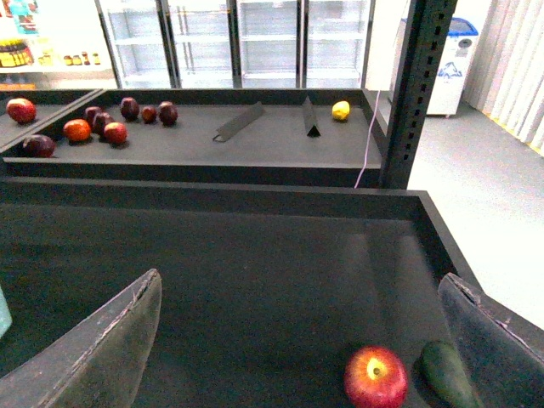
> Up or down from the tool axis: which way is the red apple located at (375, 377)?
Move the gripper down.
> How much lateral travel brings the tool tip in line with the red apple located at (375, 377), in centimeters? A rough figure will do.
My estimate is 12 cm to the right.
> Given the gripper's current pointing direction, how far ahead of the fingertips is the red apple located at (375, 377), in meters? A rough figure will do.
0.18 m in the pointing direction.
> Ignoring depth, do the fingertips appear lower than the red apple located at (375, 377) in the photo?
No.
